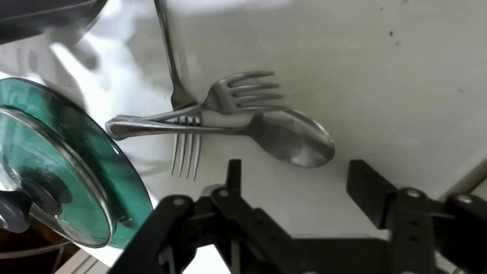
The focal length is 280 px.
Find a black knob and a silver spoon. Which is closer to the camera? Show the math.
Black knob: pixel (16, 201), depth ≈ 26.9 cm
Silver spoon: pixel (293, 138), depth ≈ 17.1 cm
Comparison: 17.1 < 26.9
Closer: silver spoon
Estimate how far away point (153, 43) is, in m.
0.182
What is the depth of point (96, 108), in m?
0.243
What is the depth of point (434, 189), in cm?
15.4
